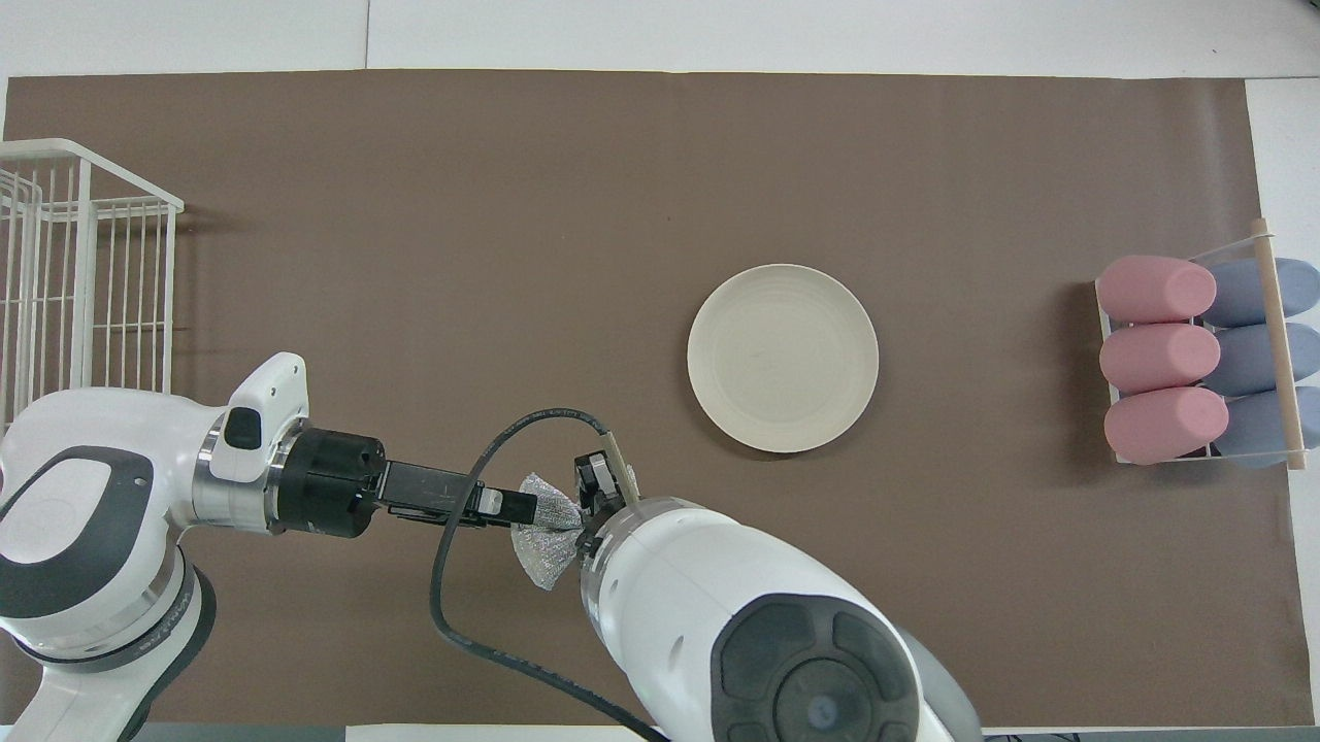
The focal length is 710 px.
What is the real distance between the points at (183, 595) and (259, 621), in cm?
37.1
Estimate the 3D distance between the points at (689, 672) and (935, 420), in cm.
70.3
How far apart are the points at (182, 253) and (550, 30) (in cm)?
53.9
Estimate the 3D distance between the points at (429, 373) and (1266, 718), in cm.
105.4
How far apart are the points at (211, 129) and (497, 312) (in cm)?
43.5
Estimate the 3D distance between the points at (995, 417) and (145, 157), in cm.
109.9
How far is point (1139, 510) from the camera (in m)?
0.843
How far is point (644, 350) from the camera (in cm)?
86.2
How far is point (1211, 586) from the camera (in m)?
0.828
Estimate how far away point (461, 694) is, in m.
0.815
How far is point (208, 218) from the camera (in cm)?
88.2
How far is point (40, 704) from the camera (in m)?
0.464
